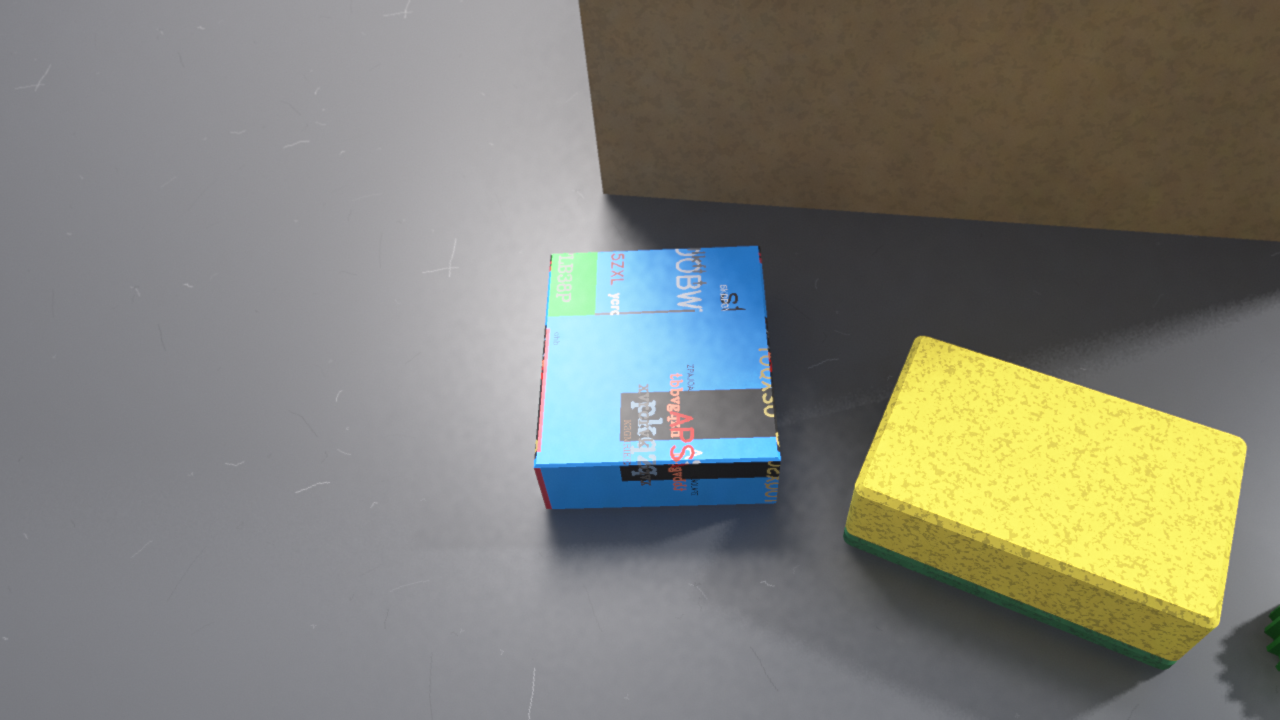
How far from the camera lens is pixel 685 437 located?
282 mm

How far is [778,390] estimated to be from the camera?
323mm

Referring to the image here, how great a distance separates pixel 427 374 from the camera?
33.6 cm

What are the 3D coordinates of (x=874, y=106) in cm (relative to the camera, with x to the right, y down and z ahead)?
(8.1, -8.7, 32.9)

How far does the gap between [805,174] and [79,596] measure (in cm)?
28.1

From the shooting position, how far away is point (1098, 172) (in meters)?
0.336

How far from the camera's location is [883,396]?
319 millimetres

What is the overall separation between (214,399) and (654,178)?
180 mm

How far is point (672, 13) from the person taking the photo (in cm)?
31.3

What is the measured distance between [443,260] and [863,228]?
0.161 m

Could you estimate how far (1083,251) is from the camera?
351mm

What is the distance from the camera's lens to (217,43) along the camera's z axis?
1.519ft

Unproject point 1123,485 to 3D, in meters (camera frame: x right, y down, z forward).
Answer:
(0.130, 0.034, 0.257)

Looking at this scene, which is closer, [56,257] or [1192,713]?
[1192,713]

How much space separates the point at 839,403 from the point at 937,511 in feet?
0.225

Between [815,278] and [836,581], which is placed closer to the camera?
[836,581]

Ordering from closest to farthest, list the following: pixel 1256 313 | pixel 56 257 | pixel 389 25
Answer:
1. pixel 1256 313
2. pixel 56 257
3. pixel 389 25
